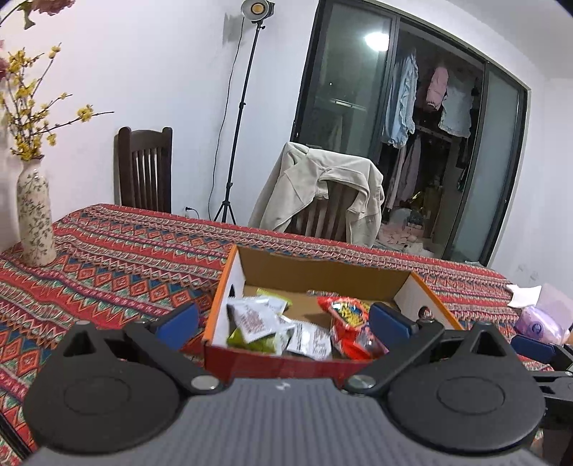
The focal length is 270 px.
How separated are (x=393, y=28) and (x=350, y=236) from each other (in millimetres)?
1823

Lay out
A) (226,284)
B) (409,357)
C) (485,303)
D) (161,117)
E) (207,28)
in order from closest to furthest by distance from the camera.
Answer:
(409,357) → (226,284) → (485,303) → (161,117) → (207,28)

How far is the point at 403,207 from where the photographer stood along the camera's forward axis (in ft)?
12.001

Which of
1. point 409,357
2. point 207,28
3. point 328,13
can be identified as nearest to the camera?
point 409,357

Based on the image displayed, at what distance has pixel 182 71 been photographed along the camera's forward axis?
1018 mm

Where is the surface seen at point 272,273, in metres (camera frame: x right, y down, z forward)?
(-0.019, 0.058, 0.444)

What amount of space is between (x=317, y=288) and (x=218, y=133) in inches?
59.30

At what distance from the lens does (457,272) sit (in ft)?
2.244

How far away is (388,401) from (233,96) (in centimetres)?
186.0

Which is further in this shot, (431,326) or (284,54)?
(284,54)

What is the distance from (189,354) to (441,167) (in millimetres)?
4190

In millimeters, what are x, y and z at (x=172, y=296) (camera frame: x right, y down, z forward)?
(-169, 88, 375)

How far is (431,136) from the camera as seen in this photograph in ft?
9.995

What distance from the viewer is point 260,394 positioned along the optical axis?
0.056 metres

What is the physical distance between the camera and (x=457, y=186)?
10.339 ft

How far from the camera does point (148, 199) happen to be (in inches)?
37.79

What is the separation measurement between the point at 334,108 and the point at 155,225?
1.763 meters

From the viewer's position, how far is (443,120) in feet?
7.963

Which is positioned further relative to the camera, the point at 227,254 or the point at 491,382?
the point at 227,254

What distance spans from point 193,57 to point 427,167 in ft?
11.276

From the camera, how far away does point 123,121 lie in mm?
702

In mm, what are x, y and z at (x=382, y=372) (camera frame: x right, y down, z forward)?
(27, 36, 63)
